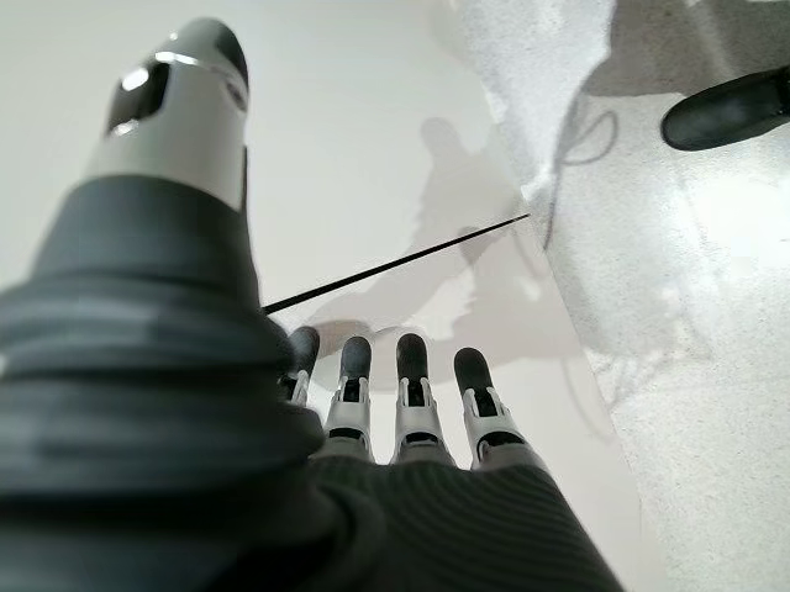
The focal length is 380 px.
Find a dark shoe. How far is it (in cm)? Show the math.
Position in the image: (728, 109)
Endpoints: (720, 84), (737, 141)
Apparent span = √((737 - 720)² + (141 - 84)²) = 59 px
True span ≈ 7.1 cm
Depth = focal length · true span / apparent span = 380 · 7.1 / 59 = 45.7 cm
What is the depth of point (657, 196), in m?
0.52
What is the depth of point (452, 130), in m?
0.36
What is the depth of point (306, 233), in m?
0.17
